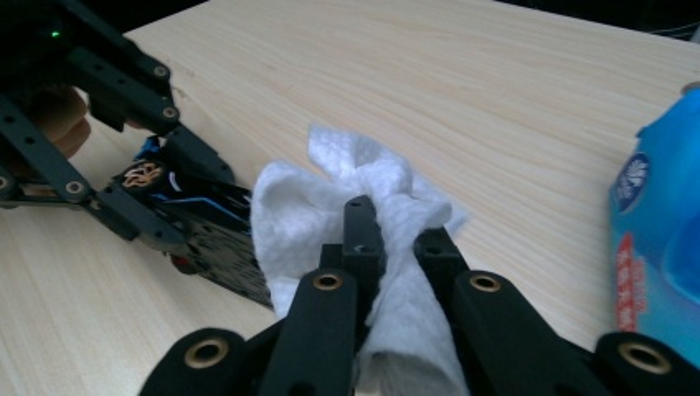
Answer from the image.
Question: the depth at the car at 208,223, in cm? Format: JSON
Answer: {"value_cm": 14.8}

Question: How far is the crumpled white wipe at 331,205 from me, looking through this camera, in cm? Format: JSON
Answer: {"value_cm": 11.7}

Question: For this image, determine the depth of the point at 42,238. Report lengths in cm. Format: JSON
Answer: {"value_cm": 22.8}

Question: How far is the point at 146,226 from me, looking through this camera, in cm? Format: JSON
Answer: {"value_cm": 15.2}

Question: The point at 225,241: more than 10 cm from the lens or not? Format: JSON
Answer: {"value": true}

Question: Estimate the distance between the camera and the point at 677,289. Report lengths in cm. Format: JSON
Answer: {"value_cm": 12.1}

